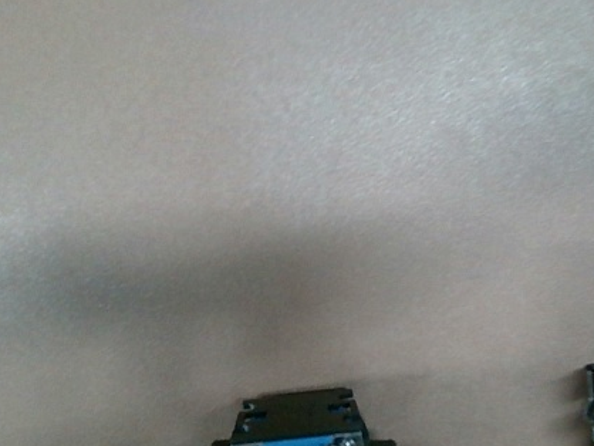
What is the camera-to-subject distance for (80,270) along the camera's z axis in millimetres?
159

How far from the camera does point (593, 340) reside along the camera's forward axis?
15.3 cm

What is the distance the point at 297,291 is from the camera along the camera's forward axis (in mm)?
157

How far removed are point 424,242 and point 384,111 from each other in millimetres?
38

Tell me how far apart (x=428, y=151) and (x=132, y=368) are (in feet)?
0.34

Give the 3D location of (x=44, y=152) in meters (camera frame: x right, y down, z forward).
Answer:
(-0.069, -0.019, 0.158)

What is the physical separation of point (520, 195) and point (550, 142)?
0.054ft

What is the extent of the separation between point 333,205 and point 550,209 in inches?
2.43

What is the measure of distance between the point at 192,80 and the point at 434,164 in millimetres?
70

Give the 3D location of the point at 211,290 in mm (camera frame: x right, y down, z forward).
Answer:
(-24, 19, 158)

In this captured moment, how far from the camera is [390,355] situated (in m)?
0.16

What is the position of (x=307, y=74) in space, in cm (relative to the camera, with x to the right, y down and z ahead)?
(0.3, -4.0, 15.3)

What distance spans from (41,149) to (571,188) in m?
0.15

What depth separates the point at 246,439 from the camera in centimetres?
13.2

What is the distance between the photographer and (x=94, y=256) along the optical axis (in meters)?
0.16

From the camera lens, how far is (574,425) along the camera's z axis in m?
0.15

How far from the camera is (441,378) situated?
15.6 centimetres

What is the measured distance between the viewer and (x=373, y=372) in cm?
15.7
